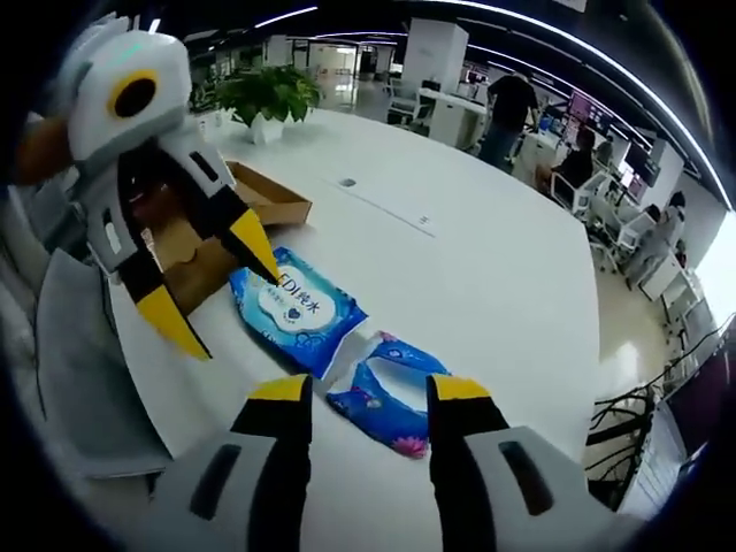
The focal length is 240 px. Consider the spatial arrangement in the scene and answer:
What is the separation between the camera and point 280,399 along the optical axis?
82 millimetres

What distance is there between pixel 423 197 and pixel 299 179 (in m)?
0.309

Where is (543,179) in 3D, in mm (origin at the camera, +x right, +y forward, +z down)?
(1882, 1975, -991)

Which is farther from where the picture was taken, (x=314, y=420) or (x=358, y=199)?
(x=358, y=199)

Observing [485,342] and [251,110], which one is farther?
[251,110]

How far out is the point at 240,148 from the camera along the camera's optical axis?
0.697 m

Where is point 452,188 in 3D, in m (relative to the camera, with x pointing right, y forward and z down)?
(0.231, 0.613, -0.232)

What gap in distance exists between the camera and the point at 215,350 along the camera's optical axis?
265 millimetres

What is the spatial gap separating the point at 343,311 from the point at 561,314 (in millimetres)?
421

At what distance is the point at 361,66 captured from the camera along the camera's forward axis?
15.081 ft

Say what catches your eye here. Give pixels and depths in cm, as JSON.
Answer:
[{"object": "open cardboard shoe box", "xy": [285, 212], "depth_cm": 36.6}, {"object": "smaller blue patterned packet", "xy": [391, 403], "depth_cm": 20.4}, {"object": "white bench", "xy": [495, 265], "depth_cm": 42.9}, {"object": "blue wipes pack", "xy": [297, 308], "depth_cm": 28.2}]

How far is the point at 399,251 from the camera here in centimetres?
42.3

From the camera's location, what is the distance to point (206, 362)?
0.251 meters

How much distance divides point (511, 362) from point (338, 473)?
0.277 metres

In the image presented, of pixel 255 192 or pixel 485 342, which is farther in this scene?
pixel 255 192

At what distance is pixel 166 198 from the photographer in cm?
37.8

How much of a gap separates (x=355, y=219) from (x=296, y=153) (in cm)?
38.6

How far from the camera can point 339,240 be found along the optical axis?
1.389 feet
